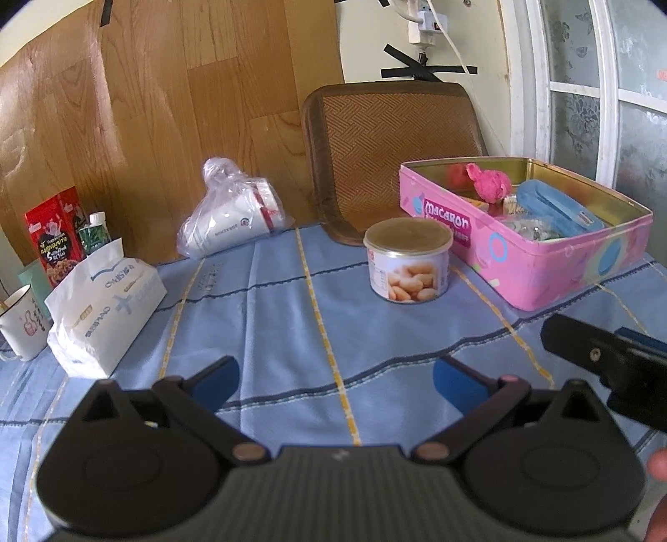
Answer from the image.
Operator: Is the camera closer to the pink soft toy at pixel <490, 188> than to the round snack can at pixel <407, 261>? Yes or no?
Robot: No.
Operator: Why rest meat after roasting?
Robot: Resting helps the meat keep its juices when it is cut.
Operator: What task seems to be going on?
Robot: Possibly picking up or sorting tabletop items
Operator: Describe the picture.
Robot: A black gripper faces a table with a blue cloth holding a round can, a pink tin full of small items, a tissue pack and other household things, with a brown chair behind.
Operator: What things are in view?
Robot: A black gripper, a round can, a pink tin with items inside, a white tissue pack, a clear plastic bag with a white item, a red packet, a small bottle with a white cap, a mug, a chair and a blue cloth.
